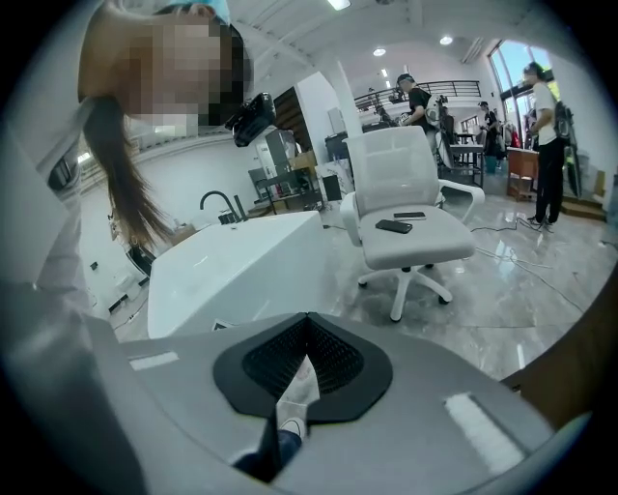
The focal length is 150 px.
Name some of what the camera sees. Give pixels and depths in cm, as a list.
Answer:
- white office chair (406, 227): 52.3 cm
- bathtub (232, 260): 44.2 cm

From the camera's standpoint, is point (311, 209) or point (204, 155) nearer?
point (311, 209)

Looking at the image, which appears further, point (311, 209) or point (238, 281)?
point (311, 209)

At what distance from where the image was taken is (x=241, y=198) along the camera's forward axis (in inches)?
163.32

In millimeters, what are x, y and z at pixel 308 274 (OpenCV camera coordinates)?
(-8, 140, 618)

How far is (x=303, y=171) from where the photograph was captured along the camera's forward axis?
8.615 ft

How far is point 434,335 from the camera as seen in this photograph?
48.5cm

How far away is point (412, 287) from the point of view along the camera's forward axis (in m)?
0.76

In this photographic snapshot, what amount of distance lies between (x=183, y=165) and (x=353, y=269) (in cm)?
436.0

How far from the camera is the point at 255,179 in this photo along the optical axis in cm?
433.0

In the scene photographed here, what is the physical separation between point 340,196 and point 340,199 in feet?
0.16

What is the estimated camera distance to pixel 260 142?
4.33 meters

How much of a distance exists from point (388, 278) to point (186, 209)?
13.901 feet

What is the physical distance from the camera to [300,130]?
344.7cm

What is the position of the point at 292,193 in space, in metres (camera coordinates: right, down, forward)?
(-0.402, -1.055, 3.123)

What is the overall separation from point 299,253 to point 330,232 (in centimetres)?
122.5

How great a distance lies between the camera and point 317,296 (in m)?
0.68

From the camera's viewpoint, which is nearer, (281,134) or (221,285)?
(221,285)
